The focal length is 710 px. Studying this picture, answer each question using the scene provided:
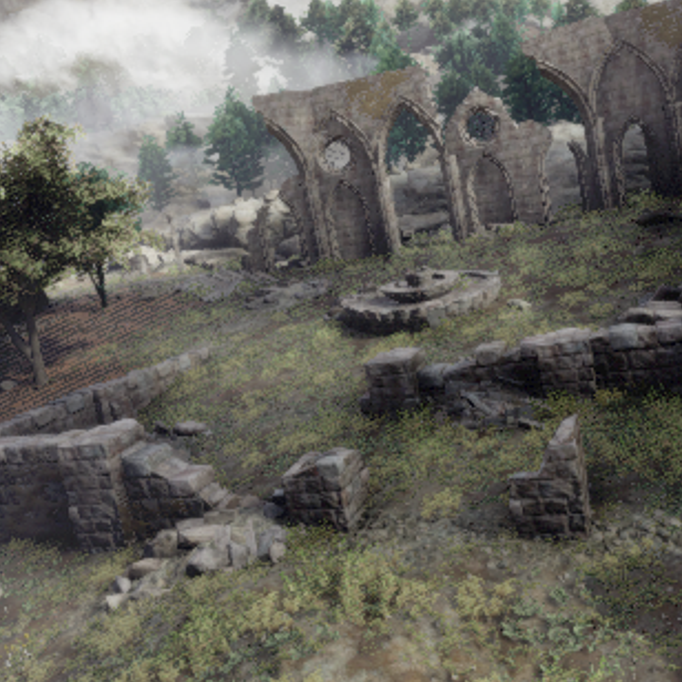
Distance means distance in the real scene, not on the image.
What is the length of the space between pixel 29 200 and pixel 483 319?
55.5 ft

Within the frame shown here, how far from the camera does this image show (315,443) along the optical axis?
18.9 m

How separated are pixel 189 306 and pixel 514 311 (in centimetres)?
1824

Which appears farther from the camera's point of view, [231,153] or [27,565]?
[231,153]

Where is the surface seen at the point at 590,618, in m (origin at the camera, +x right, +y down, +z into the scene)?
(3.90, 4.26, 11.03)

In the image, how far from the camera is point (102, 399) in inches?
909

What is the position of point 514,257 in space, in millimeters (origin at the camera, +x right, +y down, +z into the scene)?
(7655, -3691, 30026)

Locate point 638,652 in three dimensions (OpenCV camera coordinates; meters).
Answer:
(4.35, 4.47, 10.28)

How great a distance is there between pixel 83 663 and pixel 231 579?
2.57 metres

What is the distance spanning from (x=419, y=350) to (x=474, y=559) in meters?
7.53

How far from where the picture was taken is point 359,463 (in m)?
15.3

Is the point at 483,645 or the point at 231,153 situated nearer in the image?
the point at 483,645

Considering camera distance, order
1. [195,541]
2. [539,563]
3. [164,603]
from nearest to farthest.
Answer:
[539,563], [164,603], [195,541]

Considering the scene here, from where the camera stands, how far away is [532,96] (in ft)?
193

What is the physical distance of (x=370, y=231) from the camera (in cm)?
3934

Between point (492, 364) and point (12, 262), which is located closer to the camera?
point (492, 364)

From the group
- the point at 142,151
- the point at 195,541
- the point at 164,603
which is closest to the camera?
the point at 164,603

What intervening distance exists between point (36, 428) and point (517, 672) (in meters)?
15.4

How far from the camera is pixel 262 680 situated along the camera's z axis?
10.2m

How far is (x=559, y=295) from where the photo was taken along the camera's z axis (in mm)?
24277

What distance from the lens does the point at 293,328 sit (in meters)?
28.8

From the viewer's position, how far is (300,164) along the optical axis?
39.4 meters

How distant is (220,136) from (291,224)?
1717 centimetres
